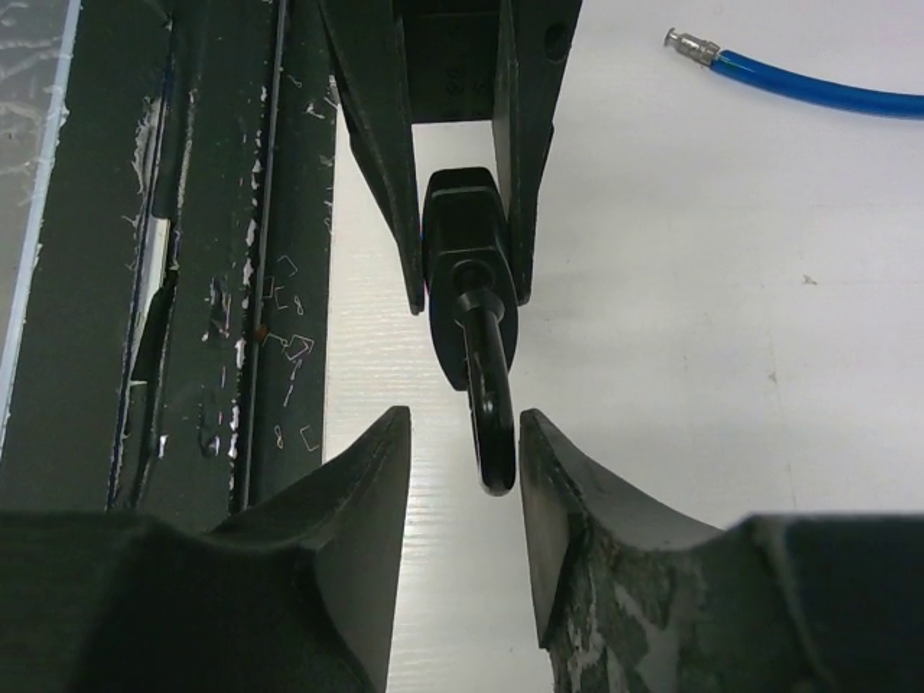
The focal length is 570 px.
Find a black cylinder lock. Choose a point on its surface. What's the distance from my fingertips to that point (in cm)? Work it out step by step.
Where the fingertips would meet: at (464, 423), depth ≈ 14.9 cm
Black cylinder lock: at (467, 267), depth ≈ 15.1 cm
Ahead = object depth - fingertip depth = 15.1 - 14.9 = 0.2 cm
Right of the fingertips ≈ 0.1 cm
Down from the fingertips ≈ -4.1 cm
Distance = √(ahead² + right² + down²) = √(0.2² + 0.1² + (-4.1)²) = 4.1 cm
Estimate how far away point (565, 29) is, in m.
0.155
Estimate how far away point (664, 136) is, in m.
0.334
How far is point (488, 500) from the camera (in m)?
0.283
